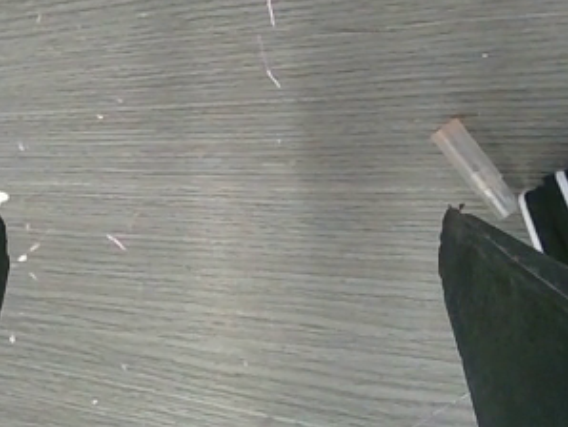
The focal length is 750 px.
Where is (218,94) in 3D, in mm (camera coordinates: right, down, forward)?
(-24, -44, 271)

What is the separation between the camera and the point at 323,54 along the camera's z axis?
0.252 m

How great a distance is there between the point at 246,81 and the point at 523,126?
9.5 cm

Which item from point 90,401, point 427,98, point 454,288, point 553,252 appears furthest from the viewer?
point 90,401

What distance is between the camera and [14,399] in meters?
0.338

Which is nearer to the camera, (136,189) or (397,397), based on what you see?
(397,397)

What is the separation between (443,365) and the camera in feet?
0.835

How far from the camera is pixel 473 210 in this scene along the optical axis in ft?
0.794

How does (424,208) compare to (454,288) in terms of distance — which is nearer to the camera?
(454,288)

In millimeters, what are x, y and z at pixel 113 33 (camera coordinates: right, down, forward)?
(-67, -71, 285)

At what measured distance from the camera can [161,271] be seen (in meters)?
0.294

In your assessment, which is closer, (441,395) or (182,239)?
(441,395)

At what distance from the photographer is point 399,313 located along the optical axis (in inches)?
10.14

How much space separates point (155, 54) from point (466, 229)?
17.6 centimetres

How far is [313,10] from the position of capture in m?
0.251

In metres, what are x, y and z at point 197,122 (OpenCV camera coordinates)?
(-0.032, -0.034, 0.276)

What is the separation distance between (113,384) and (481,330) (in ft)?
0.711

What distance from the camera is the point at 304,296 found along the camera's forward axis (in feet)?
0.889

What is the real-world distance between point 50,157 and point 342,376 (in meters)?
0.147

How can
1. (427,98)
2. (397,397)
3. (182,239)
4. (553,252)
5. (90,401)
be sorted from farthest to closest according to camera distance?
(90,401), (182,239), (397,397), (427,98), (553,252)

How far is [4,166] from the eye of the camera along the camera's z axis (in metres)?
0.319

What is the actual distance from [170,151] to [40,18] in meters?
0.082

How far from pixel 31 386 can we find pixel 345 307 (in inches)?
6.11
